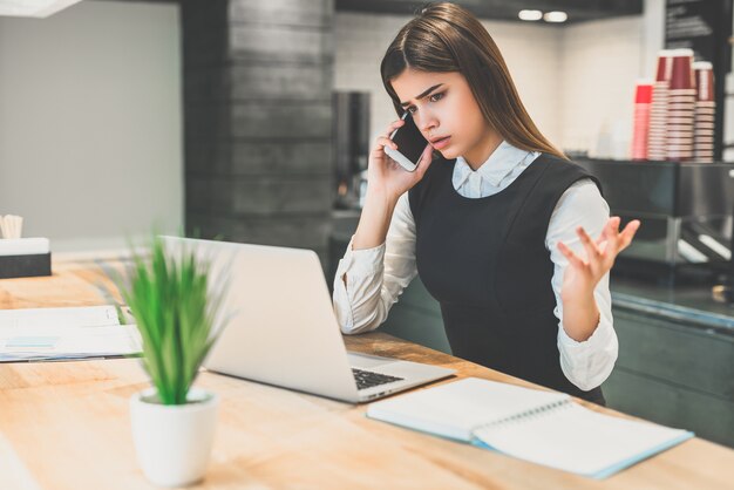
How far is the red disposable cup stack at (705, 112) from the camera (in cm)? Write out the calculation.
Edge pixels: (704, 61), (703, 162)
True span ≈ 36.3 cm
Span in the image = √((704 - 703)² + (162 - 61)²) = 101 px
Focal length ≈ 880 px
Distance = focal length · true span / span in the image = 880 · 36.3 / 101 = 316.3 cm
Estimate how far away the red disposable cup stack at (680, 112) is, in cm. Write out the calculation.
Edge pixels: (683, 49), (678, 160)
True span ≈ 39.2 cm
Span in the image = √((683 - 678)² + (160 - 49)²) = 111 px
Distance = focal length · true span / span in the image = 880 · 39.2 / 111 = 310.8 cm
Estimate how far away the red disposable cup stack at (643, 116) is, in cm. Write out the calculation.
Edge pixels: (644, 82), (638, 159)
True span ≈ 29.0 cm
Span in the image = √((644 - 638)² + (159 - 82)²) = 77 px
Distance = focal length · true span / span in the image = 880 · 29.0 / 77 = 331.4 cm
